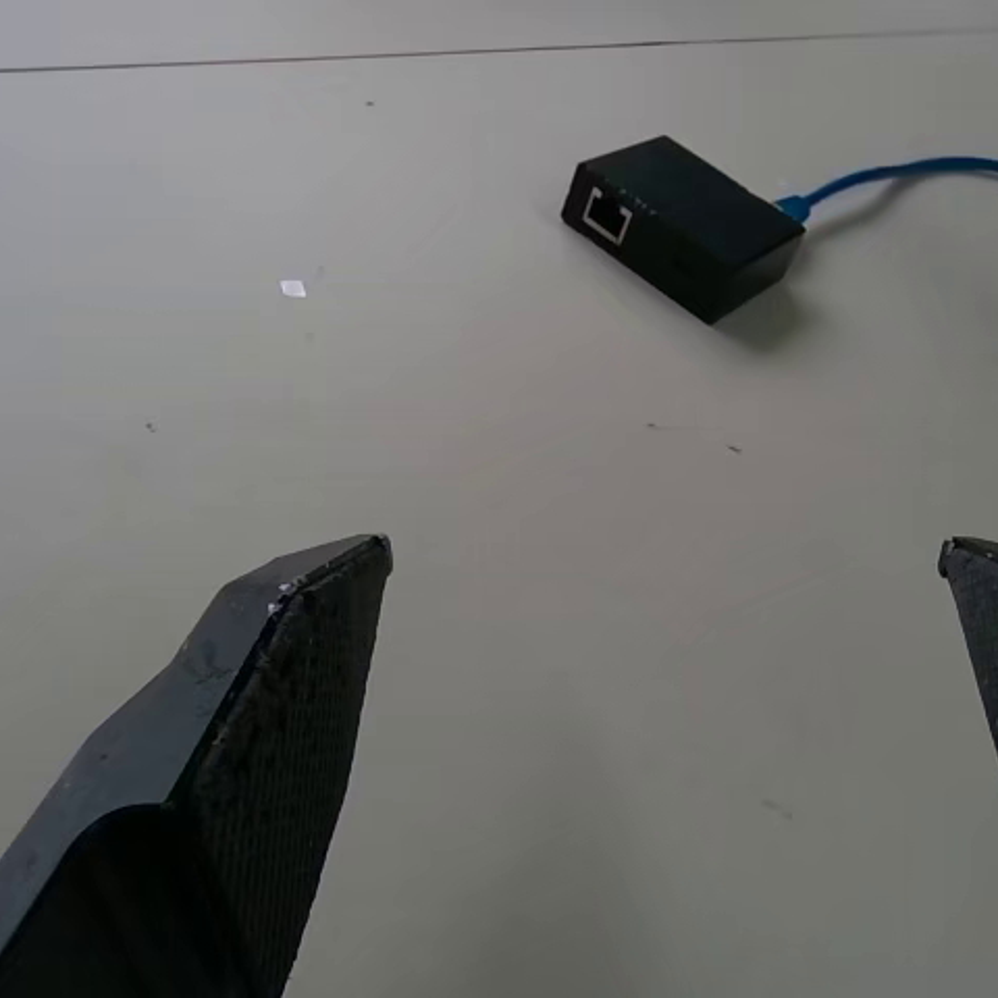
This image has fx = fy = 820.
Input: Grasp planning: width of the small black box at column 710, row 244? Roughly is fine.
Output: About 0.06 m
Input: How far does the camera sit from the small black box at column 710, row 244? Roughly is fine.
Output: About 0.23 m
